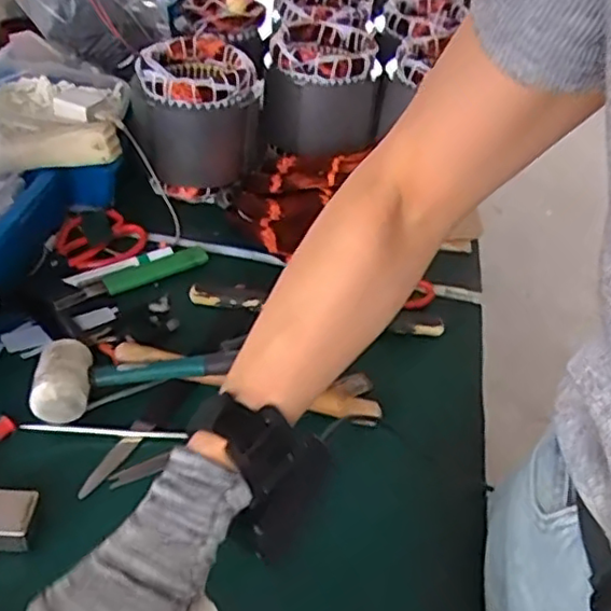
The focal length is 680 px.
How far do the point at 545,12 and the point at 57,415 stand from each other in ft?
1.56

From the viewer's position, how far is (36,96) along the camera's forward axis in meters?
0.81

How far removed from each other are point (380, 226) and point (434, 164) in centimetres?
4.4

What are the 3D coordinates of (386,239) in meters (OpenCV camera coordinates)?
(0.043, -0.036, 0.371)

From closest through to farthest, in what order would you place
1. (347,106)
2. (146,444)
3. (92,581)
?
(92,581) → (146,444) → (347,106)

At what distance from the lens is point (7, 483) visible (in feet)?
1.75

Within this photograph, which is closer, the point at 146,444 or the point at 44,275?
the point at 146,444

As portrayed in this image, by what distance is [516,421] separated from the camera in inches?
64.45

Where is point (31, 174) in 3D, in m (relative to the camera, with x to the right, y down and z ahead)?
(-0.297, -0.143, 0.729)

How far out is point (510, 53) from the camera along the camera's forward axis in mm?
292

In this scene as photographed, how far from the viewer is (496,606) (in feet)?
1.55

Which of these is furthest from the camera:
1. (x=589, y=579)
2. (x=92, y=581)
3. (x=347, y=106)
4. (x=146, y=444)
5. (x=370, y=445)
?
(x=347, y=106)

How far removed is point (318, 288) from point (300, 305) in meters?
0.01

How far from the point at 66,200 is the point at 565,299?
4.135 ft

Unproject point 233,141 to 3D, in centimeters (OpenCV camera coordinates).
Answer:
(-8.8, -19.9, 82.5)

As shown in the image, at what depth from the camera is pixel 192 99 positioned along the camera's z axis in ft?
2.52

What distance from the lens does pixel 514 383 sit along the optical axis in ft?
5.39

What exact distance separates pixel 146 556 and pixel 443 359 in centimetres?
45.7

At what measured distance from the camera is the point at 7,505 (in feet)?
1.68

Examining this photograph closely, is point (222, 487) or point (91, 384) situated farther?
point (91, 384)

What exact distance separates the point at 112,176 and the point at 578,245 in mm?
1223

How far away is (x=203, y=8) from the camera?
3.386 ft

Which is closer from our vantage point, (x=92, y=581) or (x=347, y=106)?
(x=92, y=581)
